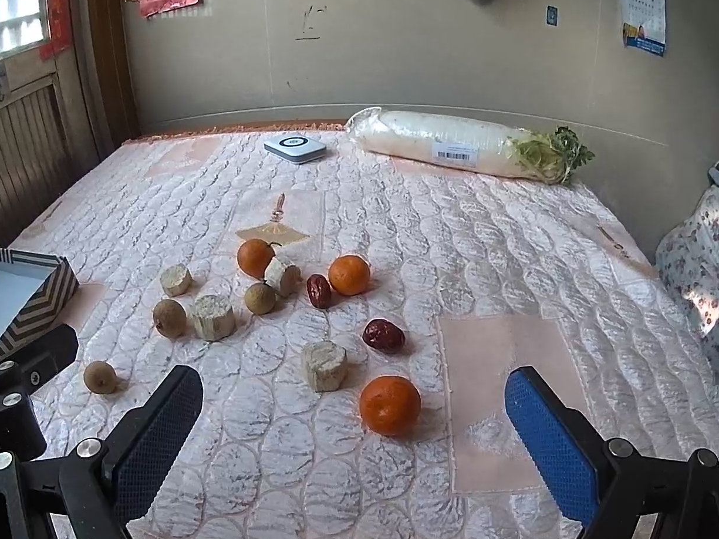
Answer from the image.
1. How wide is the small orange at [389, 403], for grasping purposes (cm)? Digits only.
3.3
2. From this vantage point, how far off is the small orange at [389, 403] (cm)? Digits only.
18.1
